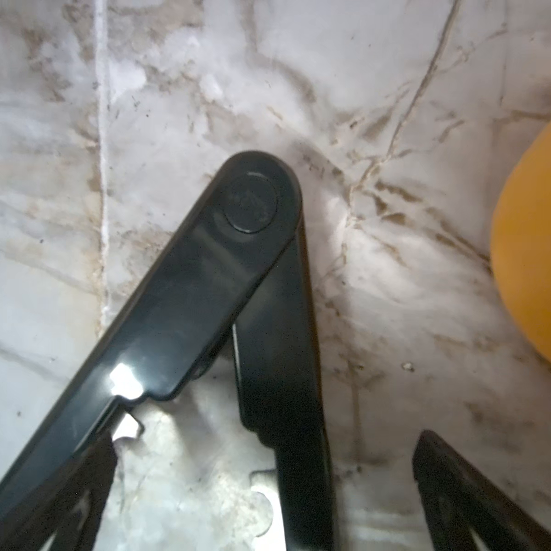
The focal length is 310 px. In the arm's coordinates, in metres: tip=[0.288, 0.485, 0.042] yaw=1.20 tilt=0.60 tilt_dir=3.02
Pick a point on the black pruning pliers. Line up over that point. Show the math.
Black pruning pliers: pixel (193, 286)
Where the gripper would land: (269, 444)
Offset right in the picture ~ -0.021 m
Offset up in the picture ~ 0.046 m
Picture right, in the arm's axes = (cos(yaw), sin(yaw)) = (cos(1.20), sin(1.20)) = (0.362, 0.932)
Picture up, in the arm's axes = (-sin(yaw), cos(yaw)) = (-0.932, 0.362)
Move = offset right * picture right + offset up * picture up = -0.021 * (0.362, 0.932) + 0.046 * (-0.932, 0.362) = (-0.050, -0.003) m
Target = tip + move = (0.288, 0.485) + (-0.050, -0.003) = (0.238, 0.482) m
Distance to move = sqrt((-0.050)**2 + (-0.003)**2) = 0.050 m
Already lined up (within 0.02 m)? 0.050 >= 0.02, so no
